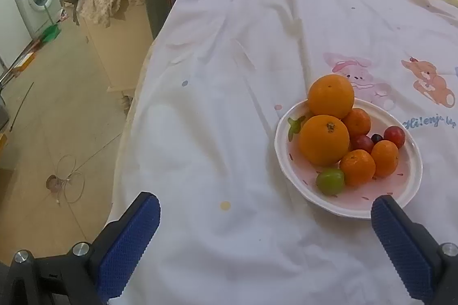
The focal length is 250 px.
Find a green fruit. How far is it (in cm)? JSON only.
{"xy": [329, 181], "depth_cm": 26.5}
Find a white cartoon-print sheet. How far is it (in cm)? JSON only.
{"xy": [246, 276], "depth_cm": 20.1}
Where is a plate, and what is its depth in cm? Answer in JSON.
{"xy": [402, 185], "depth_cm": 27.3}
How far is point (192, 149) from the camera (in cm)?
28.1
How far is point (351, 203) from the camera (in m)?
0.266
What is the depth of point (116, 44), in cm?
73.3
